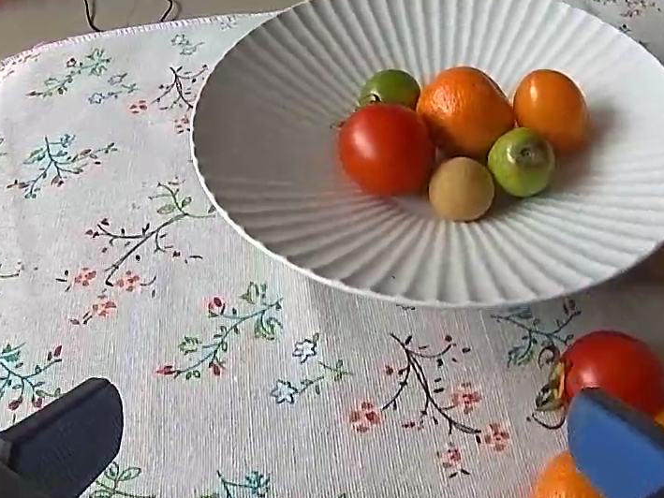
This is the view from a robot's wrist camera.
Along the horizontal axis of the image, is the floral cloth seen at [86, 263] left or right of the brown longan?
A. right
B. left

B

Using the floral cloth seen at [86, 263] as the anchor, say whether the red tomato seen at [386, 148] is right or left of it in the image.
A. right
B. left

A

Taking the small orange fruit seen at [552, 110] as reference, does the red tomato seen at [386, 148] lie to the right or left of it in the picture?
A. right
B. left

B

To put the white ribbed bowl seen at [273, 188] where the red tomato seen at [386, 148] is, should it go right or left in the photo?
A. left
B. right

B

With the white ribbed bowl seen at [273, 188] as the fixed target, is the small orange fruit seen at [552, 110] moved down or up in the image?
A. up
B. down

B

